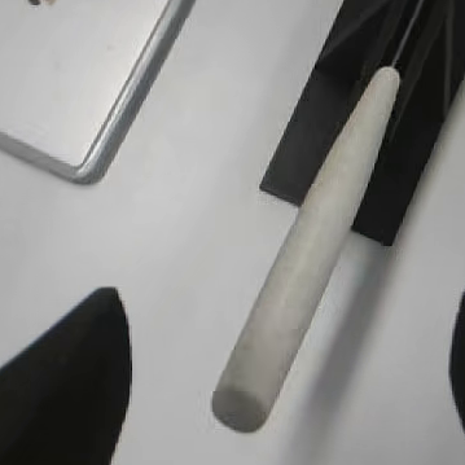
Prompt: how wide would u say the handle @ [288, 302] is
a. 1.8 cm
b. 6.3 cm
c. 3.3 cm
Response: a. 1.8 cm

Prompt: Tell me the actual length of the handle @ [288, 302].
a. 7.3 cm
b. 12.8 cm
c. 4.1 cm
Response: b. 12.8 cm

Prompt: Say the depth of the handle @ [288, 302].
a. 40.8 cm
b. 19.6 cm
c. 4.5 cm
d. 9.4 cm
Response: b. 19.6 cm

